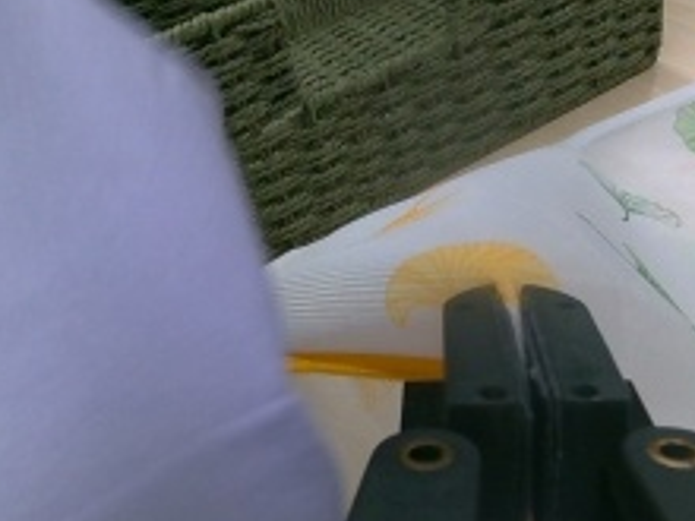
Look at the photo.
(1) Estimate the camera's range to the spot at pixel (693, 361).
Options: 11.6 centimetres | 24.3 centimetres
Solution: 24.3 centimetres
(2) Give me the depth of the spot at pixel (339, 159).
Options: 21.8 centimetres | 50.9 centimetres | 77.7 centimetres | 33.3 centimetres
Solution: 33.3 centimetres
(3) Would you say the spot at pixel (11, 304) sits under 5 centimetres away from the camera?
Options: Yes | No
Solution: No
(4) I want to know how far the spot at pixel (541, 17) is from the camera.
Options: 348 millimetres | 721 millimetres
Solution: 348 millimetres
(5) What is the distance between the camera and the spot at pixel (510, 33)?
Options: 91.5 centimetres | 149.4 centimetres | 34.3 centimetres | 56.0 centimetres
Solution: 34.3 centimetres
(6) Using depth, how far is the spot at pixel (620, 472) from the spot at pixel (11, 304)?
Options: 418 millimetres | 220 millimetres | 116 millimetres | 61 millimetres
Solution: 61 millimetres
